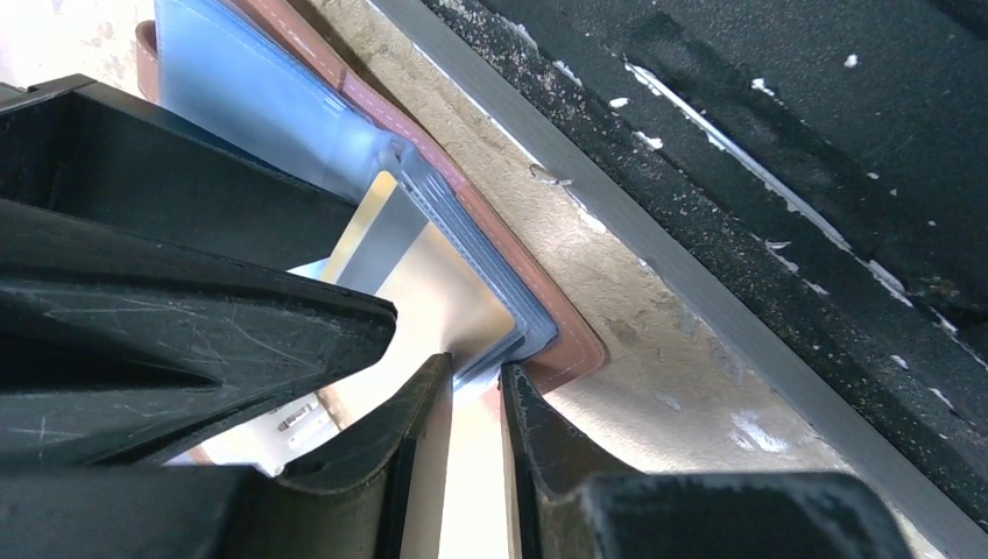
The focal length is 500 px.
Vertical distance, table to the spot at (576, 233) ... 0.0 cm.
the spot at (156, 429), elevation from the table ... 8.5 cm.
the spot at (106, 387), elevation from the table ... 8.7 cm.
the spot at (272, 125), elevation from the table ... 2.1 cm.
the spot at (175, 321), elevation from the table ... 7.5 cm.
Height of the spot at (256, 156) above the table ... 2.6 cm.
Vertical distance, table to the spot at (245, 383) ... 6.9 cm.
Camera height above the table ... 9.1 cm.
